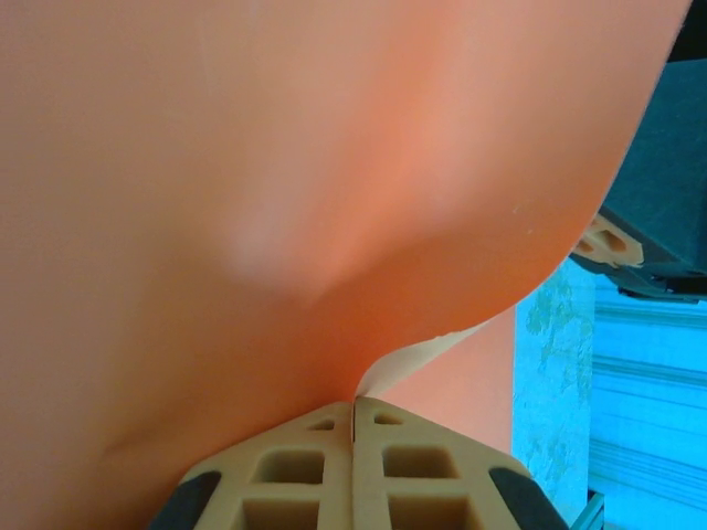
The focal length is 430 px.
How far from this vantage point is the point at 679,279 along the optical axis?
0.134 m

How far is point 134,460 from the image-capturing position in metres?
0.071

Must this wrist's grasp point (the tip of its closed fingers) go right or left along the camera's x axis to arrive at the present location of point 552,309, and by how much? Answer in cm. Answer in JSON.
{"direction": "right", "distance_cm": 19.5}

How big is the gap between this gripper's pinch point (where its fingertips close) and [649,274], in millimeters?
110

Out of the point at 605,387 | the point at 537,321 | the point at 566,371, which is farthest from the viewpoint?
the point at 605,387

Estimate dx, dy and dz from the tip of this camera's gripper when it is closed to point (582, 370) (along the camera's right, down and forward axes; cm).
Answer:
(26.9, 9.1, 40.0)

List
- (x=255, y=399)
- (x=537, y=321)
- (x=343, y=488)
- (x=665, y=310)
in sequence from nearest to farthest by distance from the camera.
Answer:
(x=343, y=488) < (x=255, y=399) < (x=537, y=321) < (x=665, y=310)

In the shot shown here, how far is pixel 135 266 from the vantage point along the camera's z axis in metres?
0.069

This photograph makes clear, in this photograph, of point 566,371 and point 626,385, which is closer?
point 566,371

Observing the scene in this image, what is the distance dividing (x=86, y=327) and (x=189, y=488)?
2.9cm

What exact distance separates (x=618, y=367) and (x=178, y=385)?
2.103 ft

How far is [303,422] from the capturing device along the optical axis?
0.080 metres

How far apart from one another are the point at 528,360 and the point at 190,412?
350mm

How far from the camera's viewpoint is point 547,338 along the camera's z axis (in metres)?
0.404

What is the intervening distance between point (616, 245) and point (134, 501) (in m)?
0.139

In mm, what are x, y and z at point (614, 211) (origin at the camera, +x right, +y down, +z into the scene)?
(72, -14, 116)

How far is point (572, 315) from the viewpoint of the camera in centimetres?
45.9

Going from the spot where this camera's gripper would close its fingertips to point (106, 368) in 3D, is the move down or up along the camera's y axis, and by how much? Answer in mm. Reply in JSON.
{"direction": "up", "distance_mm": 17}

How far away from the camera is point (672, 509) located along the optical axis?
53.2 centimetres

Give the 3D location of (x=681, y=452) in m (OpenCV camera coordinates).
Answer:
(0.410, 0.235, 0.526)

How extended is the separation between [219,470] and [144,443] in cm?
1.7

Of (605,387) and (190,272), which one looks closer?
(190,272)

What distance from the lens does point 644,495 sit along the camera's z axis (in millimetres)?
551

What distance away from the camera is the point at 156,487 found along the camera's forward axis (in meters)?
0.074

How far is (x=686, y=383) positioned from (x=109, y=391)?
655mm

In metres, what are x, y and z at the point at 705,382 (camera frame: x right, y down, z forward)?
(0.429, 0.145, 0.513)

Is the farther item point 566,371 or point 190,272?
point 566,371
